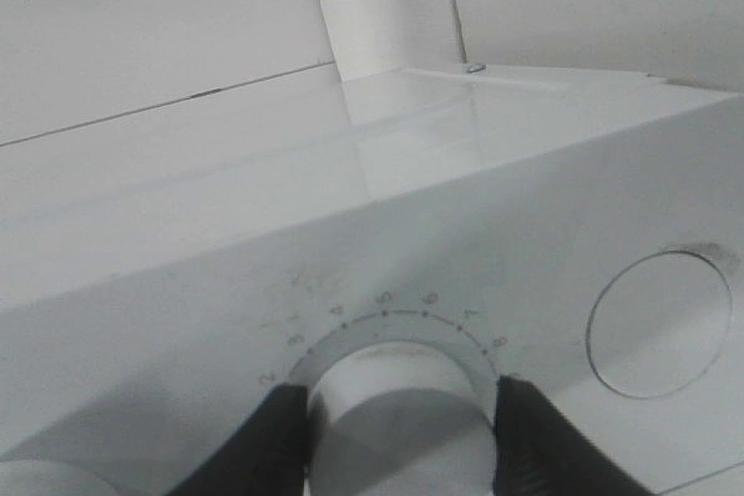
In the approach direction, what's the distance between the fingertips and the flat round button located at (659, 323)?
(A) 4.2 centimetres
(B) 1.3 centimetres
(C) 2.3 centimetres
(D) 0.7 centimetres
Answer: (C) 2.3 centimetres
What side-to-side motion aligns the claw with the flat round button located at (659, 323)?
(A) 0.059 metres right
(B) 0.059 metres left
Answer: (A) 0.059 metres right
